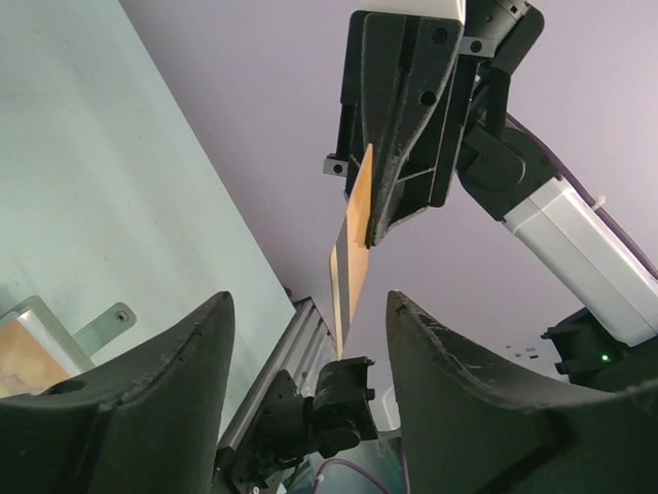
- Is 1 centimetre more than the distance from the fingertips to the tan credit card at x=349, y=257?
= no
